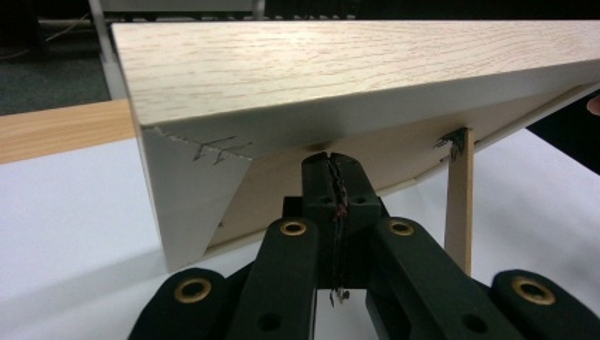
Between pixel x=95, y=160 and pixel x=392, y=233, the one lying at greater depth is pixel x=95, y=160.
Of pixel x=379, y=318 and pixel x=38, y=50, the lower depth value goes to pixel x=379, y=318.
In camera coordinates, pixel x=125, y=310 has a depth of 190 millimeters.
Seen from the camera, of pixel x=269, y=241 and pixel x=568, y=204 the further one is pixel x=568, y=204.
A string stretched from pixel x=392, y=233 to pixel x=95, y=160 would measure 281 millimeters.
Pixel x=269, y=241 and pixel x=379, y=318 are 32 millimeters apart.
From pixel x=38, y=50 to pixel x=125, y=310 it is 1669 millimeters.
